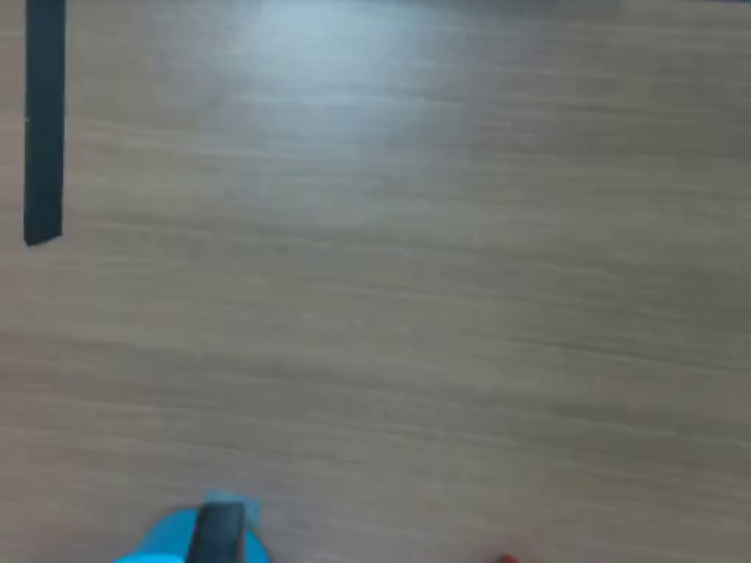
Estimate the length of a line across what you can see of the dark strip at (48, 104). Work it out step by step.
Actual size ≈ 2.3 cm
Opposite edges: (25, 104), (63, 105)
Apparent size = √((63 - 25)² + (105 - 104)²) = 38 px
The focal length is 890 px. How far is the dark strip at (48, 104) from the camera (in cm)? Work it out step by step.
Depth = focal length × actual size / apparent size = 890 × 2.3 / 38 = 53.9 cm
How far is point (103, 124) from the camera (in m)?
0.509
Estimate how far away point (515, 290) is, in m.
0.480
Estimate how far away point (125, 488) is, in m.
0.533
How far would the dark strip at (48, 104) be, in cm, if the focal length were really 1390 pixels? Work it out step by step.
Depth = focal length × actual size / apparent size = 1390 × 2.3 / 38 = 84.1 cm
